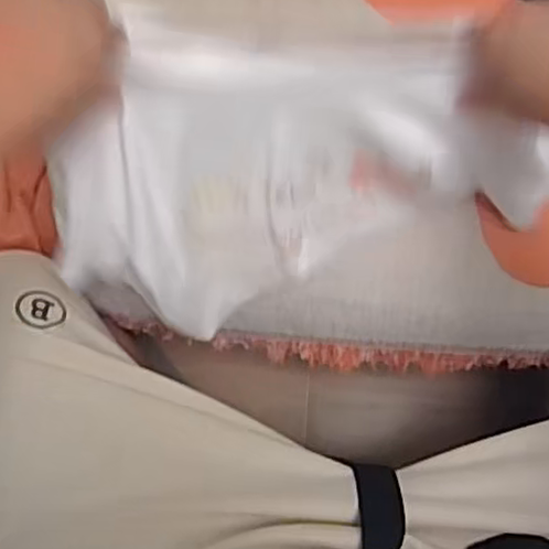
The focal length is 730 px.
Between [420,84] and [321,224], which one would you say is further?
[321,224]

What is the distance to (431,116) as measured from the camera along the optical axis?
0.506 m

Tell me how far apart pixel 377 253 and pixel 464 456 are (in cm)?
18.3

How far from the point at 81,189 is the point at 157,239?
0.063 meters

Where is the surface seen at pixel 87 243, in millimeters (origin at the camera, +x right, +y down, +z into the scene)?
(-135, -24, 540)

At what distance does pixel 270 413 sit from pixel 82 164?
63.2 centimetres

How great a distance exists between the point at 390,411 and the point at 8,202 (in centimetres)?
63.0

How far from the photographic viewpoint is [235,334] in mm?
775

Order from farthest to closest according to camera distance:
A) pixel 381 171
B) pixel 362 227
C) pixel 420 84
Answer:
1. pixel 362 227
2. pixel 381 171
3. pixel 420 84

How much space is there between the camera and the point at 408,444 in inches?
41.92

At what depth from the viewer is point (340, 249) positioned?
2.058 feet

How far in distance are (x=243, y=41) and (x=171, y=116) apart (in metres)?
0.075

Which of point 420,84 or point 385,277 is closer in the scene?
point 420,84

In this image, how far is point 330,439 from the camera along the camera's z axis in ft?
3.535

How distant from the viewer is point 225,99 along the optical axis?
49.6 cm

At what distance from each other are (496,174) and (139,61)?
287mm

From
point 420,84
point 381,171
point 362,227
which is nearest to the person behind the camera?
point 420,84

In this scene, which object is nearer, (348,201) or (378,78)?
(378,78)

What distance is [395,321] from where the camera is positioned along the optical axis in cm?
69.5

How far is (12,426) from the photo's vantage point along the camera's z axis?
0.557 metres

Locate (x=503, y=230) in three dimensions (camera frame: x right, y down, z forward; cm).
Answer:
(20.0, -3.9, 61.9)

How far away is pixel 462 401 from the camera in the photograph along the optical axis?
3.428 feet

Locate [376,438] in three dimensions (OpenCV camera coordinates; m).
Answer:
(0.151, 0.236, 1.070)
